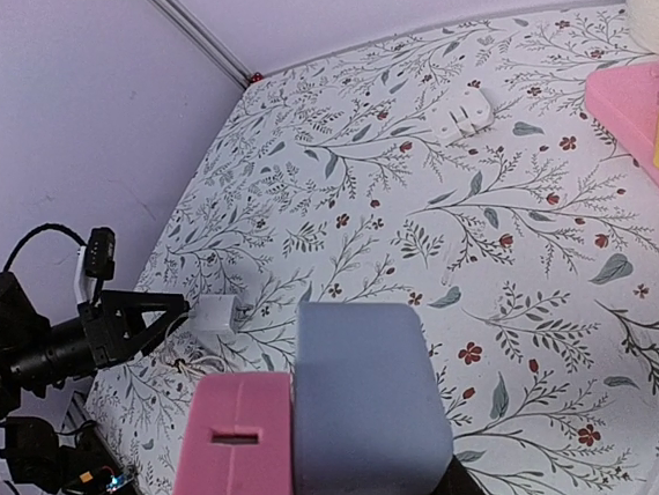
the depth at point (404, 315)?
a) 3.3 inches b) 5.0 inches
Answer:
a
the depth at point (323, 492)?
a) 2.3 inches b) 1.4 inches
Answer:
a
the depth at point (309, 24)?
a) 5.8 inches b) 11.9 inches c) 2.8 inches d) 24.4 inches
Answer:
d
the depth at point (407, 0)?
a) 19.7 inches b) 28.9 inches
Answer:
a
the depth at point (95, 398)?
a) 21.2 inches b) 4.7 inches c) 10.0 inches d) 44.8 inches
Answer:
a
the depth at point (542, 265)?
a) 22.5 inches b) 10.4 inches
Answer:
b
